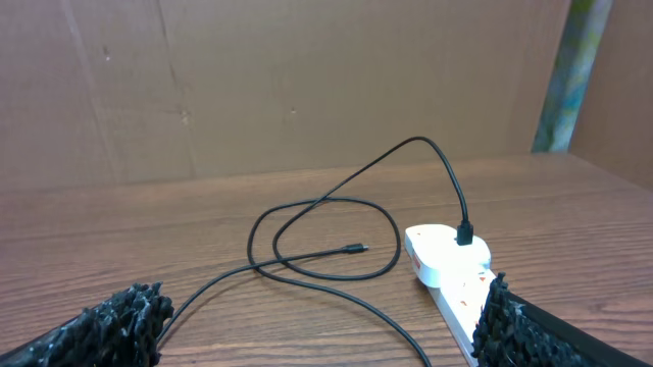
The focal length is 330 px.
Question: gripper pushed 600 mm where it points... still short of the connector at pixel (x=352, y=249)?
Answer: No.

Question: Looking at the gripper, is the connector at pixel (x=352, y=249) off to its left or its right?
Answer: Right.

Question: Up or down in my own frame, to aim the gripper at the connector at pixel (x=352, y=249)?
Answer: Down.

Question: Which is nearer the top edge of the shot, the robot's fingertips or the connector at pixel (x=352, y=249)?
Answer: The connector at pixel (x=352, y=249).

